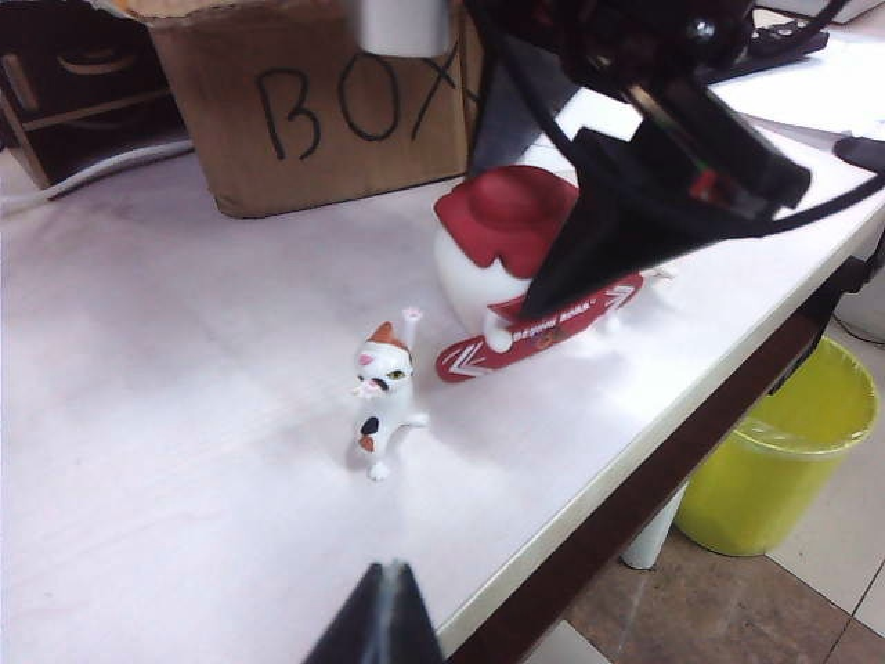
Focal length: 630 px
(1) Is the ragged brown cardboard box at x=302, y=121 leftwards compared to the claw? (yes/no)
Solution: yes
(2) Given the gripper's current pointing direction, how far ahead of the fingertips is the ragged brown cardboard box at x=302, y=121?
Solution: about 11.0in
